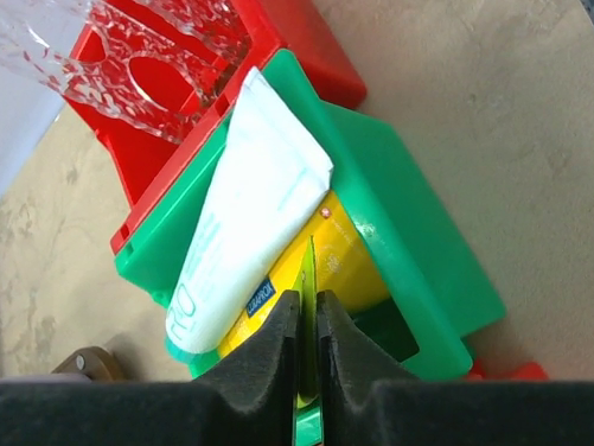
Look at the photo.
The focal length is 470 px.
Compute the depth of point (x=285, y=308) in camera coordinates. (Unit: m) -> 0.120
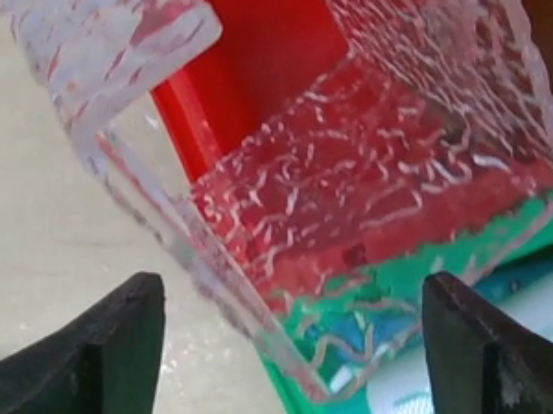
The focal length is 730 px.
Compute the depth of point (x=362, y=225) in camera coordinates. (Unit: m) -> 0.204
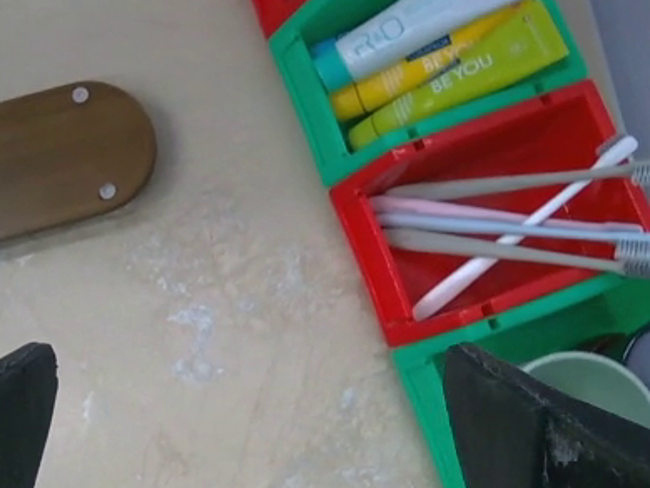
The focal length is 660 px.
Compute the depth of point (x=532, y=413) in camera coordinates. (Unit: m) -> 0.106
